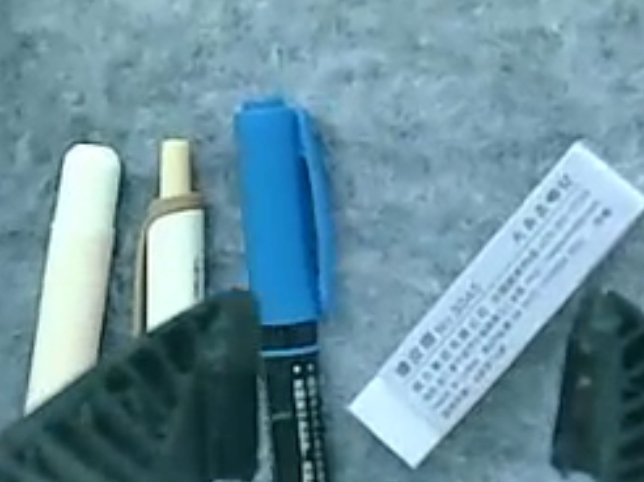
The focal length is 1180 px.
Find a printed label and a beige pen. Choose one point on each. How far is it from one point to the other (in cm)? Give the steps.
Printed label: pixel (498, 299), depth ~ 19.0 cm
Beige pen: pixel (171, 250), depth ~ 21.6 cm
Gap in the image plane ~ 5.7 cm
Depth gap = 21.6 - 19.0 = 2.6 cm
Total distance = sqrt(gap in the image plane**2 + depth gap**2) = sqrt(5.7**2 + 2.6**2) = 6.3 cm
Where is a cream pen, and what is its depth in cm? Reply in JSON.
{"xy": [74, 302], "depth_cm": 22.0}
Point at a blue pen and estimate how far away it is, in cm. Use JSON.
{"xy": [284, 200], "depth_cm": 20.9}
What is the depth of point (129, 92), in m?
0.230
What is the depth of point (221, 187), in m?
0.223
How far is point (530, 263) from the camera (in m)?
0.189
